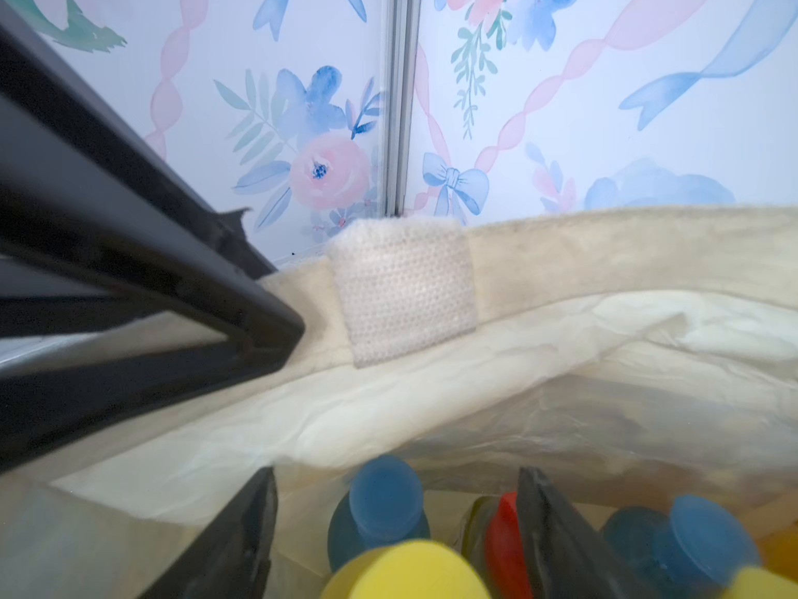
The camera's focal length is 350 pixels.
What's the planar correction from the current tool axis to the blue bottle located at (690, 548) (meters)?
The sideways and vertical offset from the gripper's axis to the blue bottle located at (690, 548) is 0.119 meters to the right and 0.067 meters down.
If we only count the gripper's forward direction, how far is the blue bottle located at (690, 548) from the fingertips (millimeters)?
The blue bottle located at (690, 548) is 23 millimeters ahead.
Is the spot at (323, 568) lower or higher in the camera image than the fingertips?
The spot at (323, 568) is lower in the camera image.
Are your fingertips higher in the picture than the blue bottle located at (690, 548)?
Yes.
